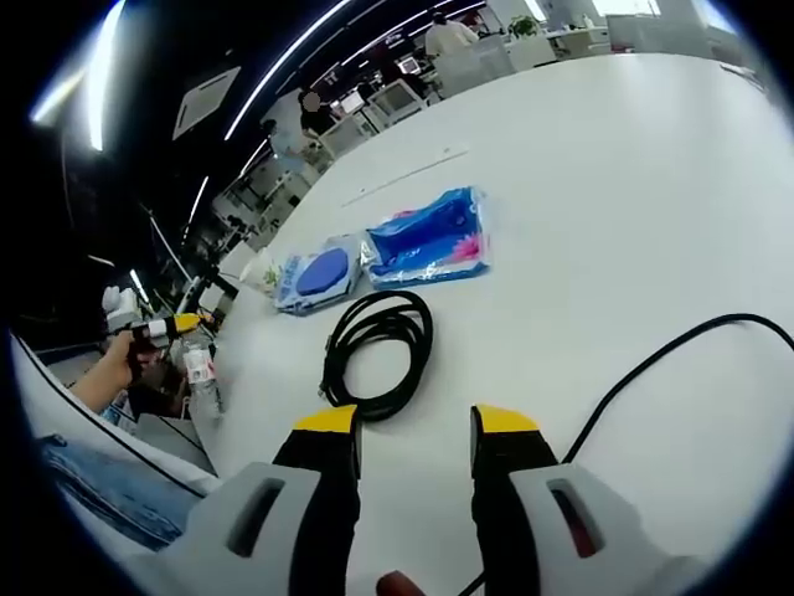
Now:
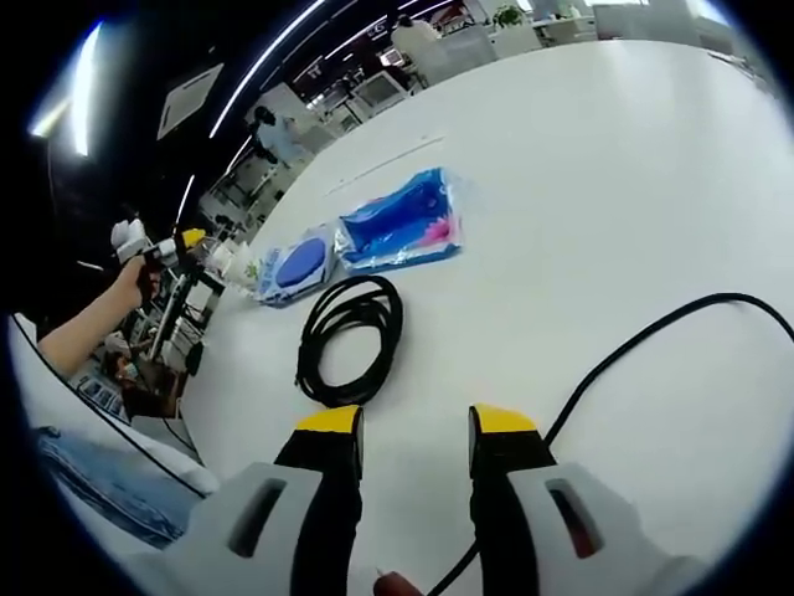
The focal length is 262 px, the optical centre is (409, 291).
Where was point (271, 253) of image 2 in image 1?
[290, 260]
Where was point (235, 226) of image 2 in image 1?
[248, 229]
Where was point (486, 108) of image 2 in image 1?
[508, 124]
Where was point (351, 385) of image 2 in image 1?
[381, 398]
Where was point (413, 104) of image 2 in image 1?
[433, 115]
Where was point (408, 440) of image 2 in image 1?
[437, 452]
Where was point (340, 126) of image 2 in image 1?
[356, 133]
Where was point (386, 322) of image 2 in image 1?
[415, 337]
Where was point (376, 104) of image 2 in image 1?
[393, 113]
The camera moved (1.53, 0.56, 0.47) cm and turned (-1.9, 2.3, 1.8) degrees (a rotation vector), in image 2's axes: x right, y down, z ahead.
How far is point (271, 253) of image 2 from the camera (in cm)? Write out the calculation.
Match in image 1: (290, 260)
Lens distortion: too large to triangulate
Estimated depth ≈ 41.2 cm
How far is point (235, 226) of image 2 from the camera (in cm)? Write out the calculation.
Match in image 1: (248, 229)
Lens distortion: too large to triangulate
Estimated depth ≈ 410.2 cm
